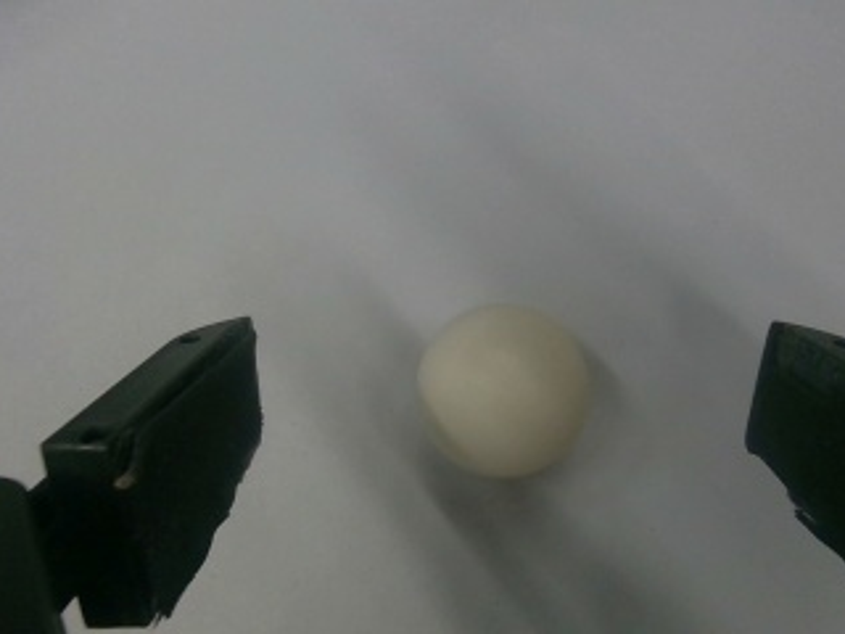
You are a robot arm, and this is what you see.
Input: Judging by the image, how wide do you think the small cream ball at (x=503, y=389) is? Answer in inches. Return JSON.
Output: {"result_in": 1.5}
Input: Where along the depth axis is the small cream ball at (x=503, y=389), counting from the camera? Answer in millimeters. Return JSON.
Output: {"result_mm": 123}
